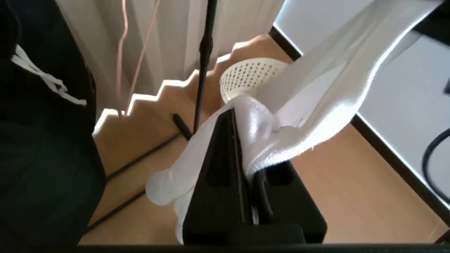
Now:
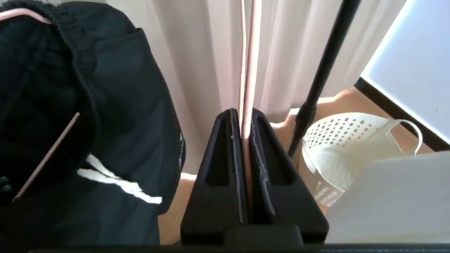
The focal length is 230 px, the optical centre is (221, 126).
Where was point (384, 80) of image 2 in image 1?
[291, 30]
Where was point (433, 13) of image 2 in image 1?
out of view
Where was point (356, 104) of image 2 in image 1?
[267, 50]
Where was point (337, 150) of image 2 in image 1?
[253, 92]
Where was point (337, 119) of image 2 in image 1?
[251, 64]
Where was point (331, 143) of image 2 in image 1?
[248, 85]
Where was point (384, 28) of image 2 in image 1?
out of view
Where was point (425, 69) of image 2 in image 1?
[318, 21]
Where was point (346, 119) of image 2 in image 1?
[259, 63]
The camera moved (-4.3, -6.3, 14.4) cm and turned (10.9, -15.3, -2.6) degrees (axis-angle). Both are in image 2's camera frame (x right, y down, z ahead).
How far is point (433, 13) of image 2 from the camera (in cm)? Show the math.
In image 1: out of view, so can't triangulate
Depth ≈ 95.7 cm
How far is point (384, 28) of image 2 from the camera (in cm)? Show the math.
In image 1: out of view, so can't triangulate
Depth ≈ 111.8 cm
